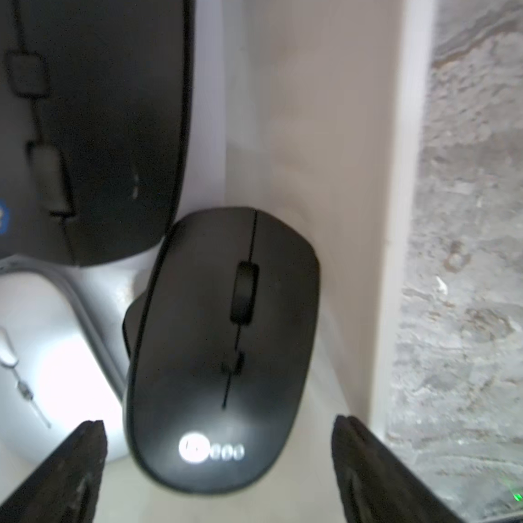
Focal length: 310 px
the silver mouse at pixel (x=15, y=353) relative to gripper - Left: 76 mm, up: 5 mm, forward: 25 mm.
